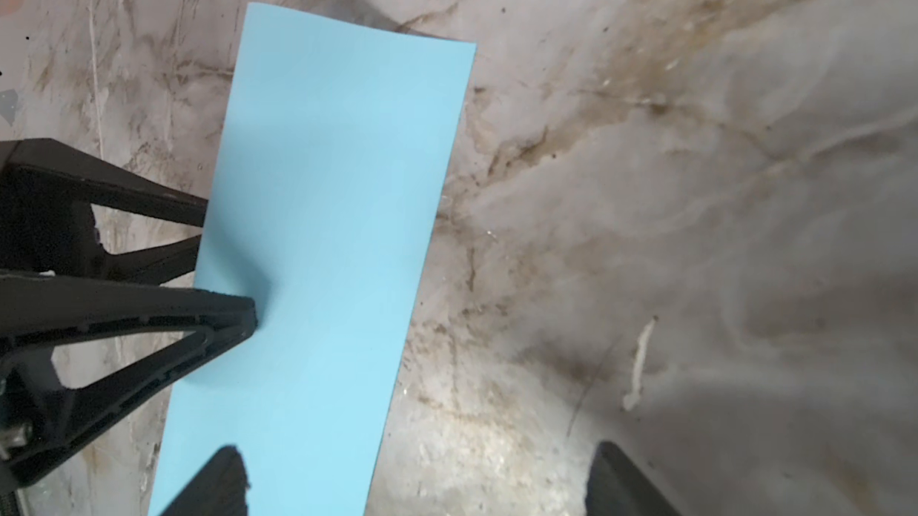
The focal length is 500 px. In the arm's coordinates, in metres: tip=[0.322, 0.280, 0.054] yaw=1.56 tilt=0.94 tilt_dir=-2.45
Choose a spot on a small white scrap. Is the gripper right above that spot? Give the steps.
Small white scrap: pixel (642, 342)
Going straight down, the gripper lands at: (511, 431)
Gap right in the picture ~ 0.033 m
Gap up in the picture ~ 0.021 m
Picture right, in the arm's axes = (cos(yaw), sin(yaw)) = (cos(1.56), sin(1.56)) = (0.011, 1.000)
Picture up, in the arm's axes = (-sin(yaw), cos(yaw)) = (-1.000, 0.011)
Move = gap right * picture right + gap up * picture up = 0.033 * (0.011, 1.000) + 0.021 * (-1.000, 0.011) = (-0.021, 0.033) m
Target = tip + move = (0.322, 0.280) + (-0.021, 0.033) = (0.301, 0.313) m
Length of the move = sqrt((-0.021)**2 + 0.033**2) = 0.039 m
Lined up (within 0.02 m)? 0.039 >= 0.02, so no
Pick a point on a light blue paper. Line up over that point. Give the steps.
Light blue paper: pixel (345, 98)
Going straight down, the gripper lands at: (511, 431)
Gap right in the picture ~ -0.048 m
Gap up in the picture ~ 0.088 m
Picture right, in the arm's axes = (cos(yaw), sin(yaw)) = (cos(1.56), sin(1.56)) = (0.011, 1.000)
Picture up, in the arm's axes = (-sin(yaw), cos(yaw)) = (-1.000, 0.011)
Move = gap right * picture right + gap up * picture up = -0.048 * (0.011, 1.000) + 0.088 * (-1.000, 0.011) = (-0.089, -0.047) m
Target = tip + move = (0.322, 0.280) + (-0.089, -0.047) = (0.233, 0.233) m
Length of the move = sqrt((-0.089)**2 + (-0.047)**2) = 0.101 m
Already lined up (within 0.02 m)? 0.101 >= 0.02, so no
